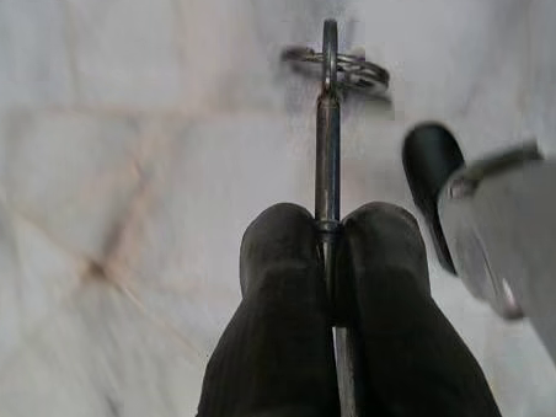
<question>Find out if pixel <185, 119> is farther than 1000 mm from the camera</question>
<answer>No</answer>
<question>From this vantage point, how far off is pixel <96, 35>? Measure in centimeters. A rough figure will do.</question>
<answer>67 cm</answer>
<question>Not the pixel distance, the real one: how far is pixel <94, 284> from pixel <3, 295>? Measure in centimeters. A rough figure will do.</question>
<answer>16 cm</answer>
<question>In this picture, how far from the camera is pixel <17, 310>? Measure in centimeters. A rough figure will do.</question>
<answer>78 cm</answer>
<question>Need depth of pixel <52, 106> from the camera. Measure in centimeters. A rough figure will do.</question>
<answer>70 cm</answer>
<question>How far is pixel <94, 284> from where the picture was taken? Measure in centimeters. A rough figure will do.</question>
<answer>74 cm</answer>
